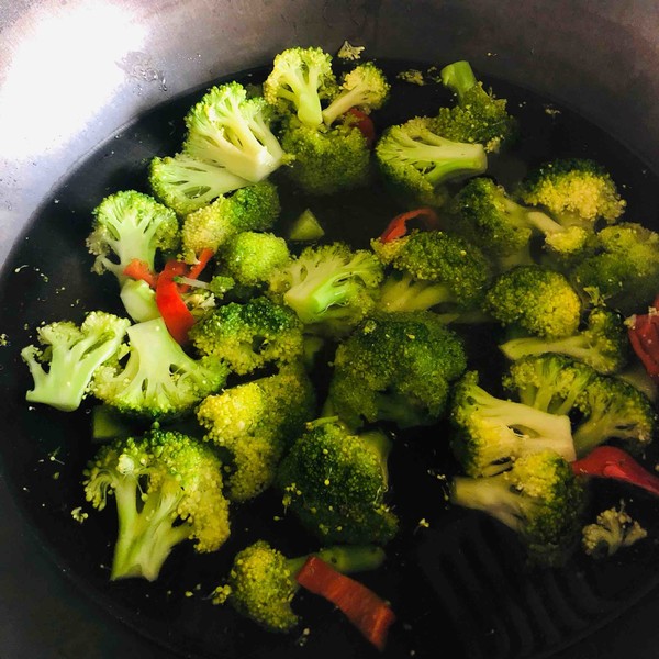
The length of the sliced red pepper seen at x=349, y=599 is about 3.8 centimetres.
The length of the broccoli floret seen at x=277, y=580 is about 6.2 centimetres.
A gripper closing on the sliced red pepper seen at x=349, y=599 needs an opening of about 1.2 centimetres.
The broccoli head seen at x=158, y=499 measures 5.1 centimetres across.
A grasp on the broccoli floret seen at x=277, y=580 requires a jaw opening of about 3.0 centimetres.
The z-distance from the camera to the broccoli floret seen at x=277, y=580 is 37.6 centimetres.
